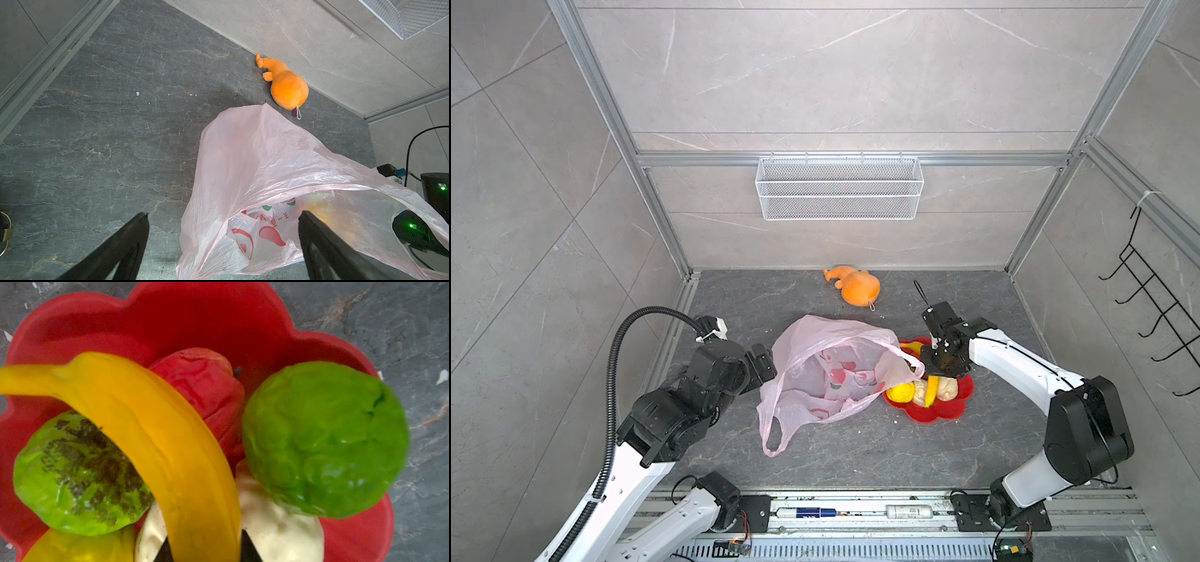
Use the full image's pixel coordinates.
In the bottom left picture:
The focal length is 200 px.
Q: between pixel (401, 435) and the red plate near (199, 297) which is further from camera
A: The red plate near (199, 297), by depth.
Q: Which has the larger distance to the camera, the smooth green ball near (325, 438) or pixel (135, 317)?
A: Looks like pixel (135, 317).
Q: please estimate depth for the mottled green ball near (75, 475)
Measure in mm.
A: Close to 89 mm.
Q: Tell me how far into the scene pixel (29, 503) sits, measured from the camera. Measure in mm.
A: 91 mm from the camera.
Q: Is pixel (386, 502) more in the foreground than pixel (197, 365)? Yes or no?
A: No
